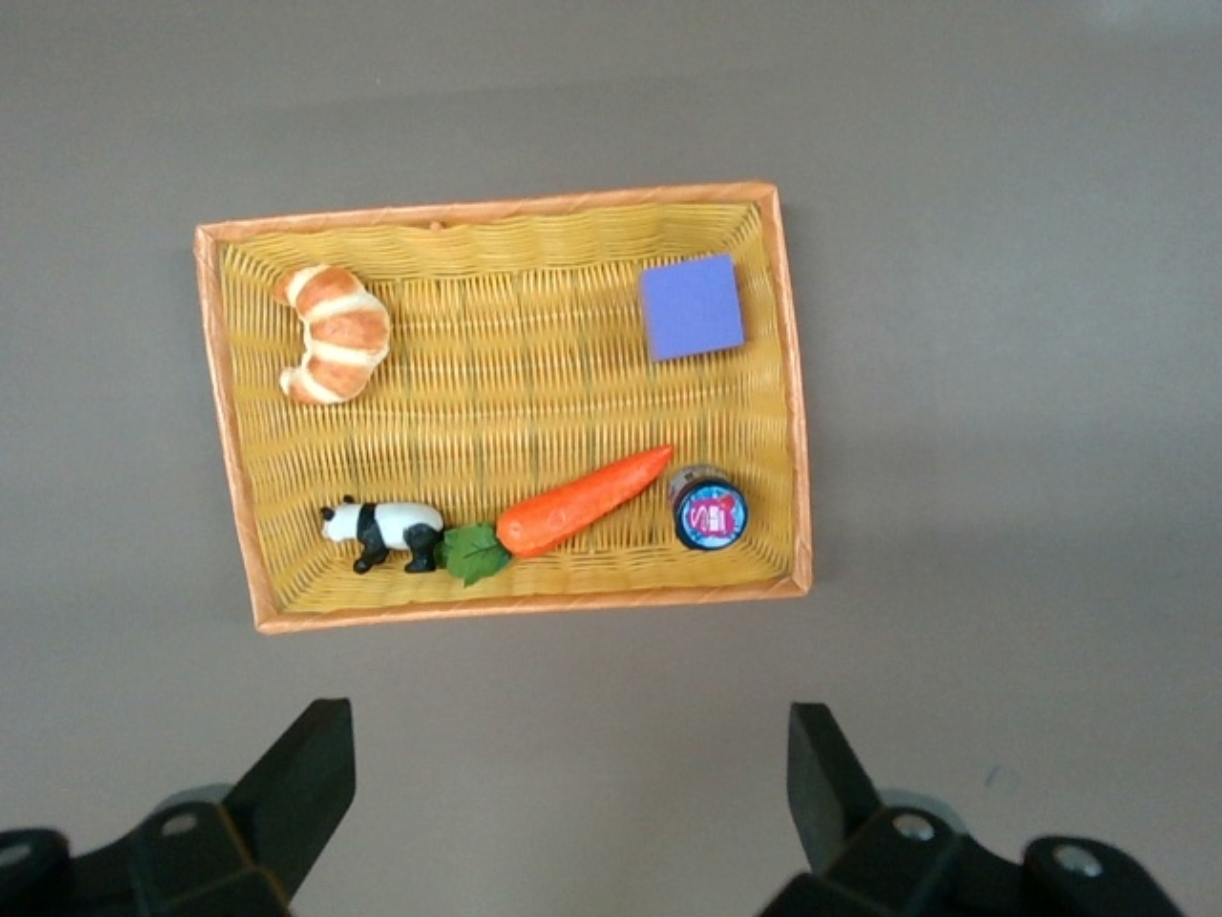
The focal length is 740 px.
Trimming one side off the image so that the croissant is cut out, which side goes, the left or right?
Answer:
Left.
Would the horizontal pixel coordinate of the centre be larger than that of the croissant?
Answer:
Yes.
